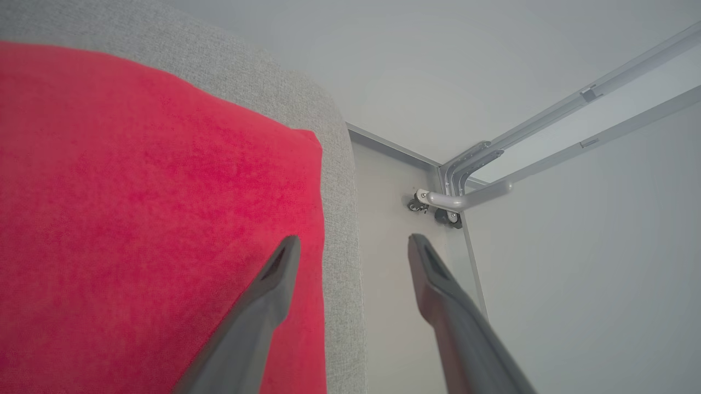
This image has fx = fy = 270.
Judging by depth only, is point (199, 54) nearer to the viewer than point (82, 17)? (yes/no)

No

camera to point (476, 341) distance pls
Tell me briefly.

That's 64 mm.

What's the z-distance of point (86, 29) from the camera? Tell me briefly.

About 175 mm.

Where along the depth axis is point (160, 39), counting from the camera? Tell me briefly.

Estimated at 210 mm.

depth from camera for point (177, 24)
Tell me briefly.

Looks like 229 mm.

Say the depth of point (239, 69). Tell me briefly.

Approximately 248 mm.

